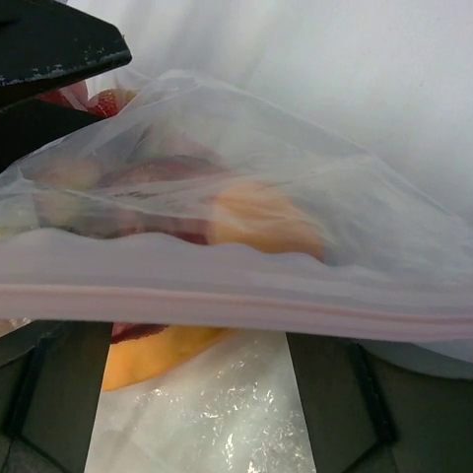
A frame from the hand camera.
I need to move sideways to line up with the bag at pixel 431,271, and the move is 7.1 cm right.
